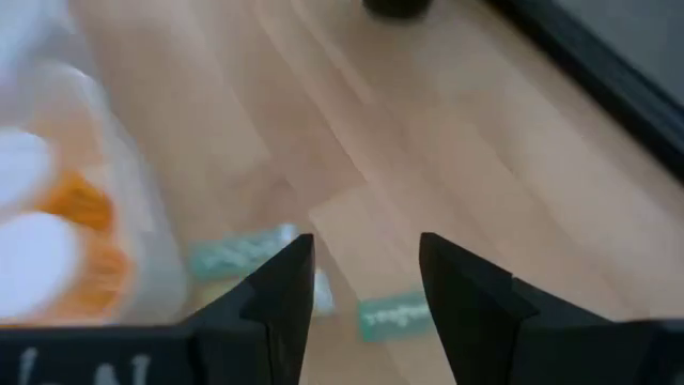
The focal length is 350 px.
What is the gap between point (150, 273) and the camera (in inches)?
6.05

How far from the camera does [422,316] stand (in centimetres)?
20.8

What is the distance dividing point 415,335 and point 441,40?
0.241 meters

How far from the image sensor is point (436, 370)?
197 mm

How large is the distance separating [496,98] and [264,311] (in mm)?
272

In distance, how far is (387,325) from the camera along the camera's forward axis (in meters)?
0.205

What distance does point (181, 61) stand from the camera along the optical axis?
0.925ft

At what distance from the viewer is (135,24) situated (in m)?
0.297

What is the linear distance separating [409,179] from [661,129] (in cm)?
18.7

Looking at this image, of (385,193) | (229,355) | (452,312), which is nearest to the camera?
(229,355)

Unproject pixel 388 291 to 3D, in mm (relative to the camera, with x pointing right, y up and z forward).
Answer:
(29, -60, 213)

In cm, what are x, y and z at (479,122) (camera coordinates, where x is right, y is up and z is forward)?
(10.6, 5.4, 26.6)

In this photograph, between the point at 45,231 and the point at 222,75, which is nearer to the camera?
the point at 45,231

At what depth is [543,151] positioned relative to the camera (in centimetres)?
25.7

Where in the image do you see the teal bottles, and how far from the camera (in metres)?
(241, 255), 0.206 metres

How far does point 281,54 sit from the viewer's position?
0.944ft

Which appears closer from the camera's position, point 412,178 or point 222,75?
point 412,178

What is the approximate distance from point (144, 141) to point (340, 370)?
206 mm
